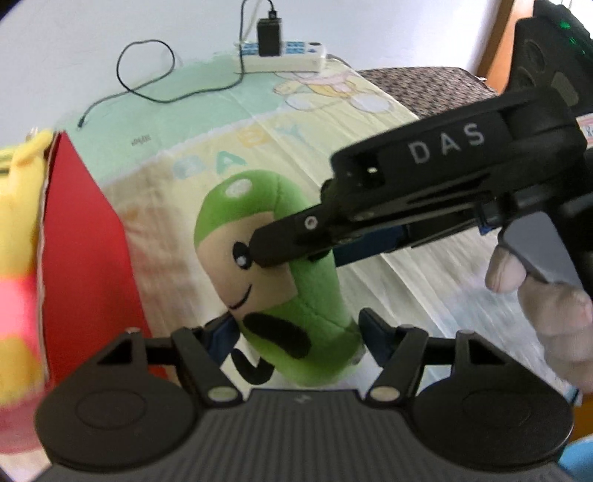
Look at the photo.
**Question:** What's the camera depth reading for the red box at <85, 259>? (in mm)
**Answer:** 135 mm

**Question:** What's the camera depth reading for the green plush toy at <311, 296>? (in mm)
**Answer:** 123 mm

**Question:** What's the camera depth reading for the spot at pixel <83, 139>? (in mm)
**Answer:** 332 mm

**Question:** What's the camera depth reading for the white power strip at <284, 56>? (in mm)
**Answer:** 391 mm

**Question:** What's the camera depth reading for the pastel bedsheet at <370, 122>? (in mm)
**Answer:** 340 mm

